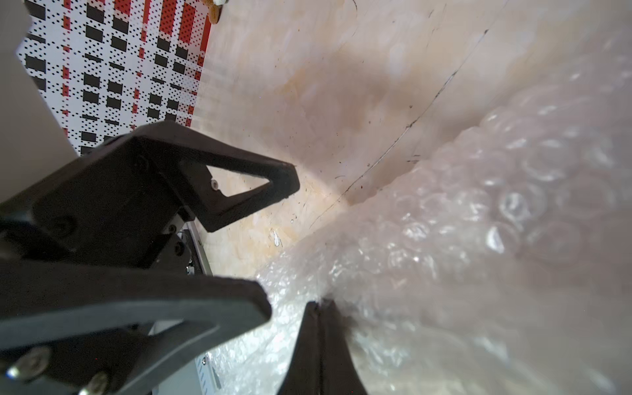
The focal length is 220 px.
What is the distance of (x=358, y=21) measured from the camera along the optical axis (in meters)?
0.177

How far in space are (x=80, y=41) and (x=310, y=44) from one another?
48.7 centimetres

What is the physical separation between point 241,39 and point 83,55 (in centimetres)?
33.8

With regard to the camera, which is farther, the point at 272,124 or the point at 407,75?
the point at 272,124

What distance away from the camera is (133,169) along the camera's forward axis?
10.8cm

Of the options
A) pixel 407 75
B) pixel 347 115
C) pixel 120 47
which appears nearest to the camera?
pixel 407 75

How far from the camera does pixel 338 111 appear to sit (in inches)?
7.30

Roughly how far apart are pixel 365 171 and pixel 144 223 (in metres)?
0.138

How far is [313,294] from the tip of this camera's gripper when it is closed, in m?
0.013

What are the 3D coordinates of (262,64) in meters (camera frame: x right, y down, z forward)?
(-0.070, -0.156, 0.284)

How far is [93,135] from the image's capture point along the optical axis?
480mm

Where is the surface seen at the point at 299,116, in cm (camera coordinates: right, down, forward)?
(-1.7, -7.3, 22.2)

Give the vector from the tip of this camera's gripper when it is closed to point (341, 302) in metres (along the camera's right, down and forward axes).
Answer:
(0.010, -0.009, -0.004)

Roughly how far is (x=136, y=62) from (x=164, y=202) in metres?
0.515

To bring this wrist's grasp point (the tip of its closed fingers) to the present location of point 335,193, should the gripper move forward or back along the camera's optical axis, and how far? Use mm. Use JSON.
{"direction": "forward", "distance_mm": 86}

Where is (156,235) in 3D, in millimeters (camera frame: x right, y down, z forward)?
(-89, 21, 123)

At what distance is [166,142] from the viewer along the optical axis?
0.370 ft

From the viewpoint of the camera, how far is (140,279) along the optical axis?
0.208 ft

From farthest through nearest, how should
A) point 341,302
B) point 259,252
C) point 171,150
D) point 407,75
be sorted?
point 259,252
point 407,75
point 171,150
point 341,302

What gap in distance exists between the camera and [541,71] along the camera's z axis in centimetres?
9.9

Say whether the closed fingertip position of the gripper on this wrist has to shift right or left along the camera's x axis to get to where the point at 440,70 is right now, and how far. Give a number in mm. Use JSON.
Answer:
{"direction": "right", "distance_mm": 72}

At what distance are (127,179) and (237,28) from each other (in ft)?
1.143

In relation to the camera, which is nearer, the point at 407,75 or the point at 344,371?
the point at 344,371

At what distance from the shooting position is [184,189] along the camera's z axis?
131 mm

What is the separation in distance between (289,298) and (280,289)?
10 mm

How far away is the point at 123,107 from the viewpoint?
1.594 feet
